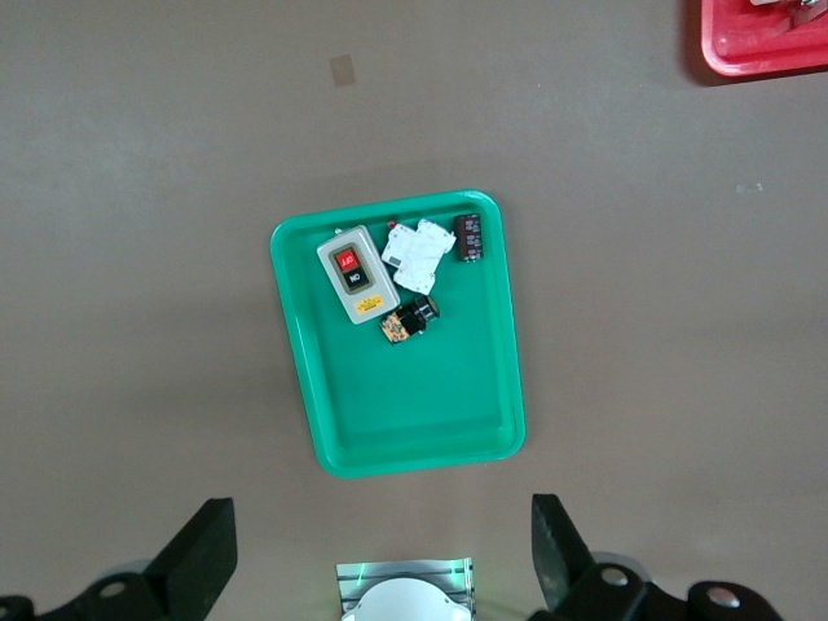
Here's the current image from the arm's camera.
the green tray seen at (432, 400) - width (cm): 26.3
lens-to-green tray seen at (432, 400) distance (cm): 63.7
